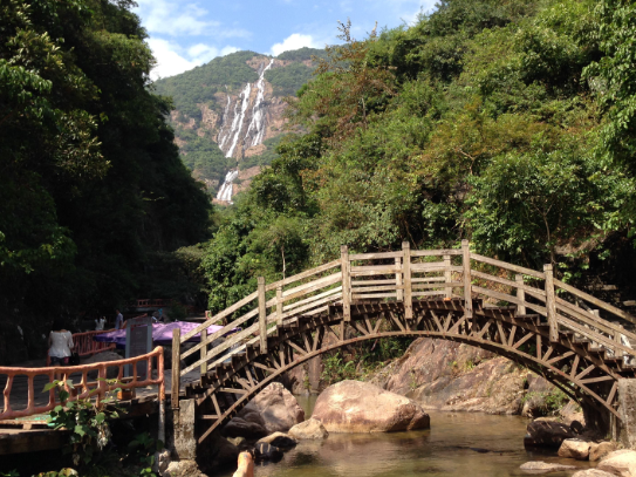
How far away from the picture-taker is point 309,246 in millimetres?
30313

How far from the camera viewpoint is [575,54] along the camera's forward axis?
989 inches

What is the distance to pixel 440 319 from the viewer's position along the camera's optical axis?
15.0m

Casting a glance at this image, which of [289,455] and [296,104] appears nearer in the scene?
[289,455]

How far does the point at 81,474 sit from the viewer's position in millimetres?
10032

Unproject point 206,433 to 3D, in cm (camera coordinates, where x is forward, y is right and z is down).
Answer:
(1313, -241, 421)

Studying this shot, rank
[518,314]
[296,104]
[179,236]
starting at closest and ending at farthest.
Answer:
[518,314] < [296,104] < [179,236]

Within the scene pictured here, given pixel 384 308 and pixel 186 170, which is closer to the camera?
pixel 384 308

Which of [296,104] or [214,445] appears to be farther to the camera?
[296,104]

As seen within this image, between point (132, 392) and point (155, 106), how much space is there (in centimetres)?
3169

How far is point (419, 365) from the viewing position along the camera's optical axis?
23203 millimetres

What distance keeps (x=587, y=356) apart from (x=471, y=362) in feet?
30.0

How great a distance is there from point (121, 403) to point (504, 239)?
11463 mm

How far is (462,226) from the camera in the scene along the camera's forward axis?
2305 centimetres

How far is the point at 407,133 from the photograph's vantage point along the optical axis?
87.4 ft

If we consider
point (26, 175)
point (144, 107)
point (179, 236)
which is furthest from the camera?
point (179, 236)

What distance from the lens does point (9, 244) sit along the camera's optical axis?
1421 centimetres

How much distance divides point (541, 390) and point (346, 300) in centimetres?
861

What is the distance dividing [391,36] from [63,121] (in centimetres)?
2961

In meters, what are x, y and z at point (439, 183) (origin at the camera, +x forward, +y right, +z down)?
(23.69, 4.76, -2.15)

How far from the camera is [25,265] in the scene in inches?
543

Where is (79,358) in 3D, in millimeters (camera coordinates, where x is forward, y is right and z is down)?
(17797, -7012, 3506)

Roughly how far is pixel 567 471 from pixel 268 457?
6.72 m
